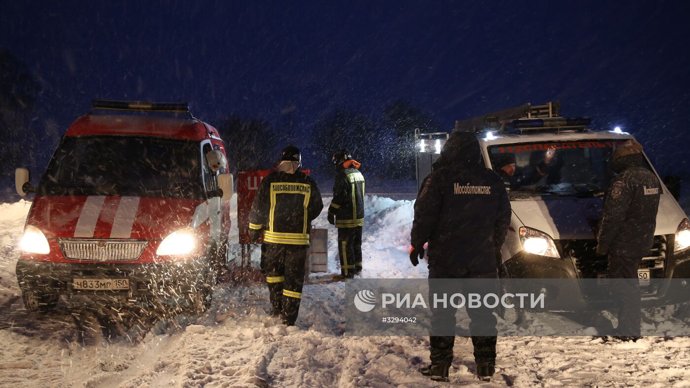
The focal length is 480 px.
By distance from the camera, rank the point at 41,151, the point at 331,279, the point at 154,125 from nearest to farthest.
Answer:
1. the point at 154,125
2. the point at 331,279
3. the point at 41,151

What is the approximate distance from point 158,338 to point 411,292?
3662 millimetres

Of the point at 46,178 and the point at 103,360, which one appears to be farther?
the point at 46,178

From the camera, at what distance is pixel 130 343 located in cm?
470

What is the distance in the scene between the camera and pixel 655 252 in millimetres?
4922

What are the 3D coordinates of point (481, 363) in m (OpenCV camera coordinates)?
(1.12, 1.39, 3.90)

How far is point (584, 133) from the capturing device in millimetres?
6207

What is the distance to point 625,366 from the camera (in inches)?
163

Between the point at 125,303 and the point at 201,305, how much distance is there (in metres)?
0.85

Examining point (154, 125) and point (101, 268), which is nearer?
point (101, 268)

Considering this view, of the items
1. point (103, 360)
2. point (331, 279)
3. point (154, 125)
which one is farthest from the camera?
point (331, 279)

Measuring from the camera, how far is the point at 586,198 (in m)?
5.36

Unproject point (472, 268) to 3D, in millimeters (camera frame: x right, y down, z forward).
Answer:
(1019, 597, 3811)

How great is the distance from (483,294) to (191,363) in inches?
99.7

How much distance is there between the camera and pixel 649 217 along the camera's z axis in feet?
15.2

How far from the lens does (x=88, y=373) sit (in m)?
4.02

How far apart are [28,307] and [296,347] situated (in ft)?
9.88

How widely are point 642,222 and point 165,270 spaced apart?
4.82 meters

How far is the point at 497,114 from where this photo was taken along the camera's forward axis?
9.27 m

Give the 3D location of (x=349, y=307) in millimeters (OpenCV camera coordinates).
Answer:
(56, 1515, 6352)

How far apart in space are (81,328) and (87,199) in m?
1.39

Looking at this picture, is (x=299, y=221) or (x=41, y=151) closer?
(x=299, y=221)

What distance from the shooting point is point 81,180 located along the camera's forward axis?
571 cm
